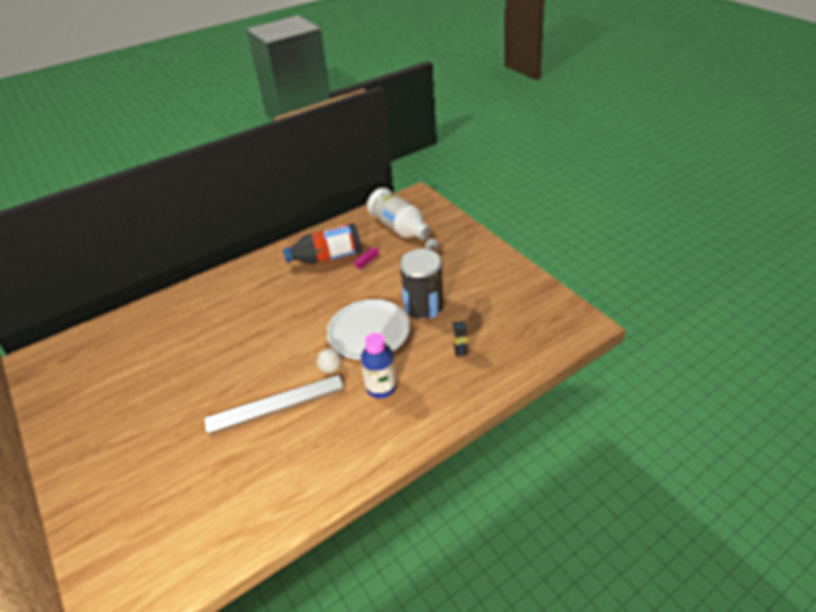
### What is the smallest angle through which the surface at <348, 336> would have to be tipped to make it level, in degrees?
1

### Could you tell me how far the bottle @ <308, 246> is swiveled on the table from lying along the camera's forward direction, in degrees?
75

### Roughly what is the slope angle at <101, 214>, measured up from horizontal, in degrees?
90

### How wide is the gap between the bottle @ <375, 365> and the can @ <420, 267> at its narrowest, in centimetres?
13

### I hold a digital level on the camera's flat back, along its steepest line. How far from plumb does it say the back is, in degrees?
43

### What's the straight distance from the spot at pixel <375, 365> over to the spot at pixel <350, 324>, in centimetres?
19

